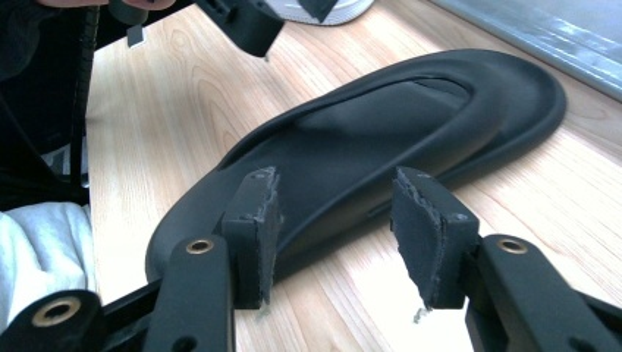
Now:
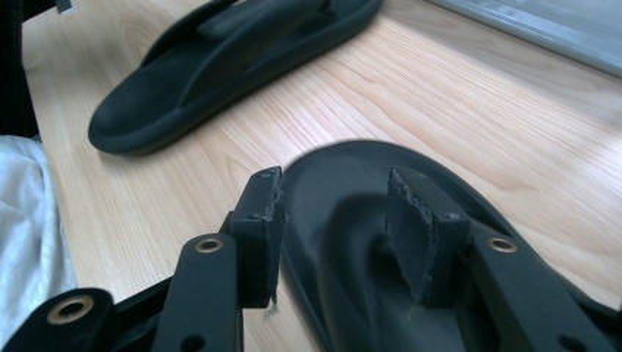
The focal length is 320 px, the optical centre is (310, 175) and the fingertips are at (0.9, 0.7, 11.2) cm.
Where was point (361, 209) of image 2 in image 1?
out of view
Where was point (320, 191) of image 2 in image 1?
out of view
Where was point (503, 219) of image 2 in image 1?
out of view
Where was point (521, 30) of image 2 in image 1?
out of view
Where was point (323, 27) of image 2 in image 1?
[495, 147]
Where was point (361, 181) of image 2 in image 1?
out of view
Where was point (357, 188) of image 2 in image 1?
out of view
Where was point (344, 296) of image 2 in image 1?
out of view
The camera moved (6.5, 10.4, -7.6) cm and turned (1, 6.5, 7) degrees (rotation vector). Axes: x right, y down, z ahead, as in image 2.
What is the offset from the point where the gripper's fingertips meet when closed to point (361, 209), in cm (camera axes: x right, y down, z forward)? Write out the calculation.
Match in image 1: out of view, so can't triangulate
Depth by eye ≈ 18.0 cm
Right of the camera = (x - centre x) * depth / focal length = (361 - 310) * 18.0 / 320 = 2.9 cm
Down from the camera = (y - centre y) * depth / focal length = (209 - 175) * 18.0 / 320 = 1.9 cm
From the fingertips = (right, down, depth) - fingertips = (2.9, 1.9, 18.0) - (0.9, 0.7, 11.2) = (2.0, 1.2, 6.8) cm
Between the fingers? no
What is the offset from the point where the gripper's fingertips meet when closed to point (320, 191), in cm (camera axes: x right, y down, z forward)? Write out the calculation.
Match in image 1: out of view, so can't triangulate
Depth by eye ≈ 19.1 cm
Right of the camera = (x - centre x) * depth / focal length = (320 - 310) * 19.1 / 320 = 0.6 cm
Down from the camera = (y - centre y) * depth / focal length = (191 - 175) * 19.1 / 320 = 1.0 cm
From the fingertips = (right, down, depth) - fingertips = (0.6, 1.0, 19.1) - (0.9, 0.7, 11.2) = (-0.3, 0.3, 7.9) cm
Between the fingers? no
